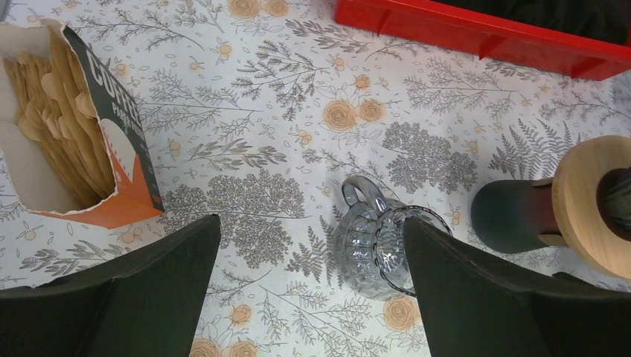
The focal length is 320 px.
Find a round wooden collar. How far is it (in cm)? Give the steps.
Position in the image: (601, 155)
Endpoints: (591, 140), (591, 265)
Apparent size = 265 - 140 = 125 px
Real size ≈ 10.3 cm
Depth = focal length × real size / apparent size = 320 × 10.3 / 125 = 26.4 cm
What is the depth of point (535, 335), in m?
0.061
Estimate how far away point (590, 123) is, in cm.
45.0
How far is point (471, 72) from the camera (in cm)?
43.2
